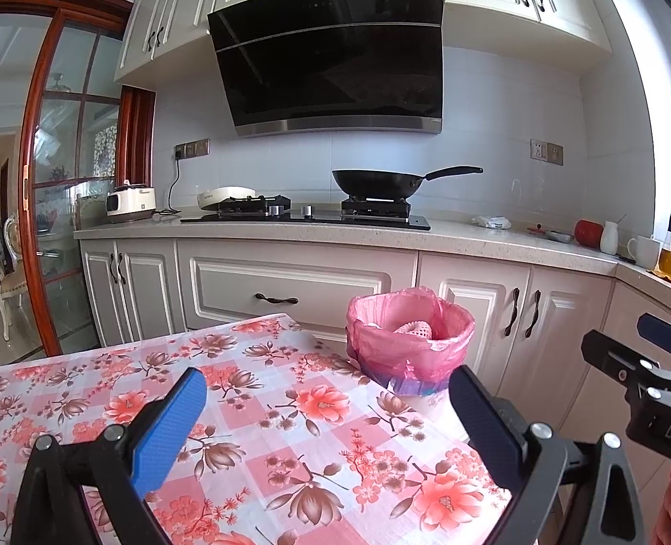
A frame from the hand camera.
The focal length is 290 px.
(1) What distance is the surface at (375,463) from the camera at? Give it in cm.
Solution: Looks like 28.0 centimeters.
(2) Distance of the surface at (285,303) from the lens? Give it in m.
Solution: Maybe 0.806 meters.
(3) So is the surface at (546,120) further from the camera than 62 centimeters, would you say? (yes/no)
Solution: Yes
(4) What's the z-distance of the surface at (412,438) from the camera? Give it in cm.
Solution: Estimated at 31.5 centimeters.
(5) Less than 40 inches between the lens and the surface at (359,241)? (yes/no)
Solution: Yes
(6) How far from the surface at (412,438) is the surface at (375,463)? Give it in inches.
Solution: 2.5 inches
